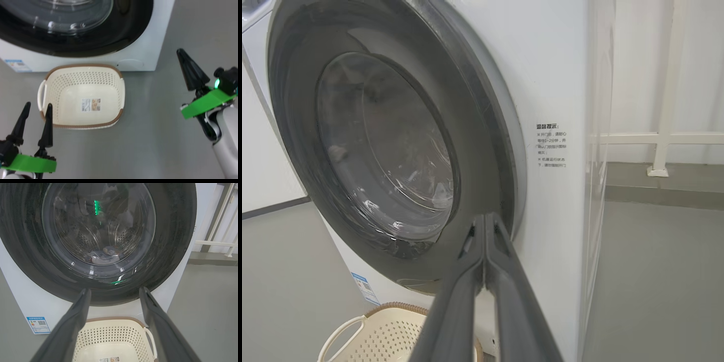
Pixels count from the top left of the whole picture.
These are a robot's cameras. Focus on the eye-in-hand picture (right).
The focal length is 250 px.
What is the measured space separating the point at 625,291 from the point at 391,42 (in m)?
0.712

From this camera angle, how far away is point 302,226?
1.169m

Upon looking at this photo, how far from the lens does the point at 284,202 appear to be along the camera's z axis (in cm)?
140.9

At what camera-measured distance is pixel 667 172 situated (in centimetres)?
95.6

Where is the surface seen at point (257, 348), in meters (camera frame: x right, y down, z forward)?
(-0.584, 0.436, 0.594)

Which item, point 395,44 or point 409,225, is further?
point 409,225

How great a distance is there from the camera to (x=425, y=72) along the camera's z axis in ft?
0.770

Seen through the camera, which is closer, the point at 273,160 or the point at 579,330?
the point at 579,330

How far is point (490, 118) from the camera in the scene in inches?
8.66

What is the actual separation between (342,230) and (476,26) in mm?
439

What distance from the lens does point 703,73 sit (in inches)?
32.25

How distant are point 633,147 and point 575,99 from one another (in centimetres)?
97.0

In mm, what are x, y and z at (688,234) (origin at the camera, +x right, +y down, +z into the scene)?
(637, 168, 767)

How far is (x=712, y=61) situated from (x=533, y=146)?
0.955 m

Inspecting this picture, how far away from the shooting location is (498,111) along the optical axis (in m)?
0.220

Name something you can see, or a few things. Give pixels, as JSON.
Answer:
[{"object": "door", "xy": [386, 150]}]

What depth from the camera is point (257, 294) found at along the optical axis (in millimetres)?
781
